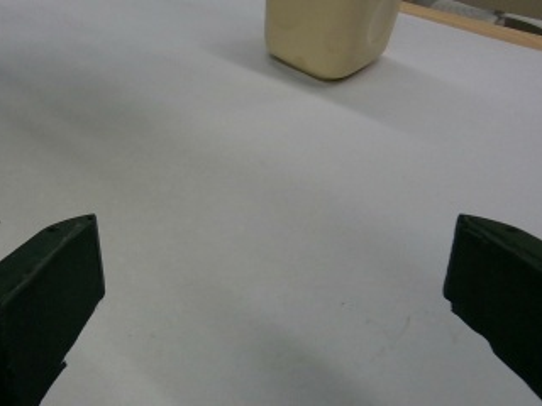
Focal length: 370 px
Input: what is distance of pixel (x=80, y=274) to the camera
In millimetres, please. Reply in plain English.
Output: About 78 mm.
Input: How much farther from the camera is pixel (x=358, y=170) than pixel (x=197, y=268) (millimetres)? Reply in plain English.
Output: 54 mm, approximately.
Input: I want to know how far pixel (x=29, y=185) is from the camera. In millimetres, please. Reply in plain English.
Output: The depth is 192 mm.
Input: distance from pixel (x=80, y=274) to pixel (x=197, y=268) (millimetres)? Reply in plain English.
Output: Approximately 90 mm.
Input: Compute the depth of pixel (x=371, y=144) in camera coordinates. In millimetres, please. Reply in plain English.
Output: I'd estimate 237 mm.
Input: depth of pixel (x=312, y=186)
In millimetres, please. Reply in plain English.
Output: Looks like 207 mm.
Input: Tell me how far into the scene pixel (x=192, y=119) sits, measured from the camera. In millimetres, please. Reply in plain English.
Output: Depth: 243 mm.
